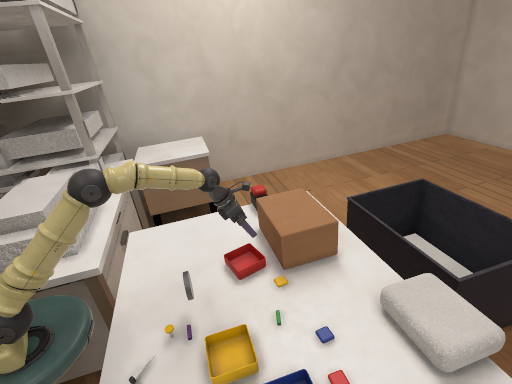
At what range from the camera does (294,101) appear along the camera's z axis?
3911 millimetres

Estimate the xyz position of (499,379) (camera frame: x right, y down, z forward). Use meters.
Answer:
(0.649, 0.500, 0.755)

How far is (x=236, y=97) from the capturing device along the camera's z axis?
366.8 centimetres

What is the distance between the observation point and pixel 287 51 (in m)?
3.615

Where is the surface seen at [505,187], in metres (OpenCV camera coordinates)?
(2.767, -0.050, 3.140)

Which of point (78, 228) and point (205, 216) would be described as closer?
point (78, 228)

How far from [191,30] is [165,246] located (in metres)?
2.776

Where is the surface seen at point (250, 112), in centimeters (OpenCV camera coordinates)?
(-7.4, -106.7, 380.0)

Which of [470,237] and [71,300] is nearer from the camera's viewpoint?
[71,300]

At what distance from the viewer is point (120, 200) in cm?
188.6

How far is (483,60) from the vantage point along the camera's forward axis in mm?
4110

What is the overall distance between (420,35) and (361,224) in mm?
3527

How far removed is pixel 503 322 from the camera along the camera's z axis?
1678mm

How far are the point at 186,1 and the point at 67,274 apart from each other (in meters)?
3.076

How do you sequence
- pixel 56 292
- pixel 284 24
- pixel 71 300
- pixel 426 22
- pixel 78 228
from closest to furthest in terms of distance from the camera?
pixel 78 228 < pixel 71 300 < pixel 56 292 < pixel 284 24 < pixel 426 22

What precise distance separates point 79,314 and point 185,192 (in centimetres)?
224.3

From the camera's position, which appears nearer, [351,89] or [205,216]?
[205,216]

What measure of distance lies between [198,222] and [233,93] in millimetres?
2473

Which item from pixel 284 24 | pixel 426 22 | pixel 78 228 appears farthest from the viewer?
pixel 426 22

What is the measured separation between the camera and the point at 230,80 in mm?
3563

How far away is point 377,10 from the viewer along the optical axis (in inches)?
146.71

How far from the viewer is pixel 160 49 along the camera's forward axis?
3215mm

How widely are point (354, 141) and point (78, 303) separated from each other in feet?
14.102
